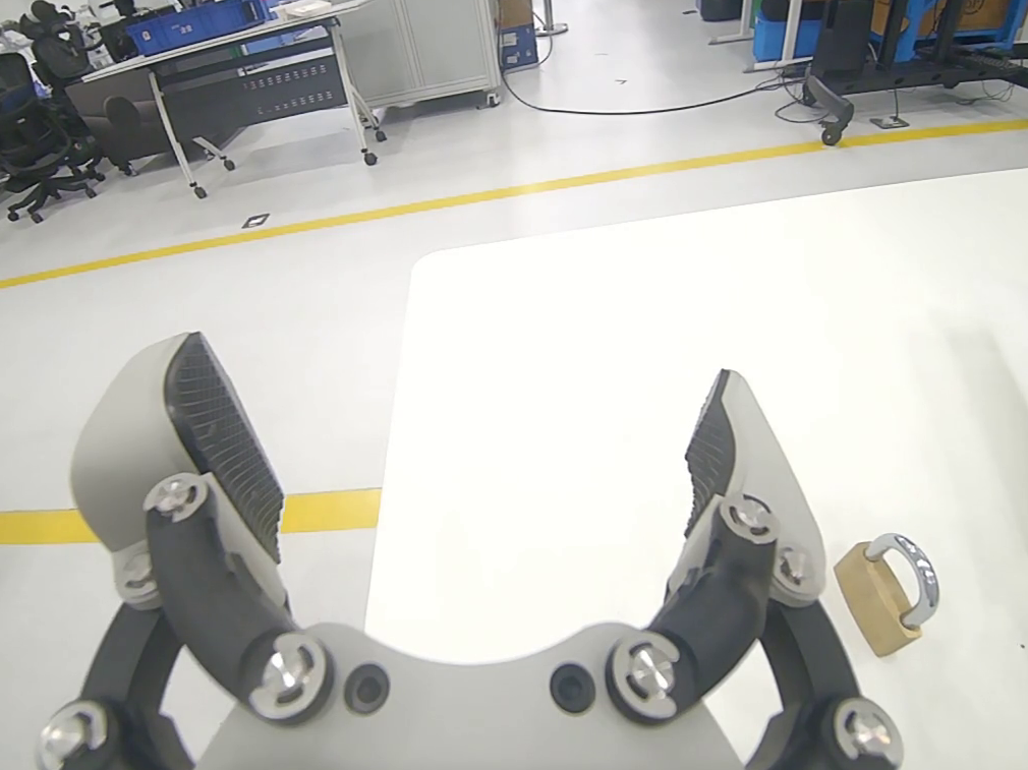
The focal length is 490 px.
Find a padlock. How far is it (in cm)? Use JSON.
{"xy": [882, 611], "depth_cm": 21.4}
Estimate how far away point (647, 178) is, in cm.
196.3
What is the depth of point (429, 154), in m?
2.53
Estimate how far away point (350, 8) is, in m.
2.27
